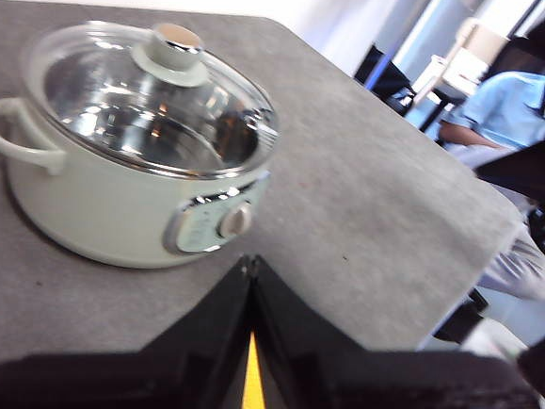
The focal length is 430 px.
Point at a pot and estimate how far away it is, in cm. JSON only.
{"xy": [85, 203], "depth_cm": 33.8}
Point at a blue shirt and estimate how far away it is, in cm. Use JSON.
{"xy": [498, 116], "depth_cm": 156.5}
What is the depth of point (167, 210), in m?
0.345
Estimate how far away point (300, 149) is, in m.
0.709
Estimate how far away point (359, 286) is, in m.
0.518
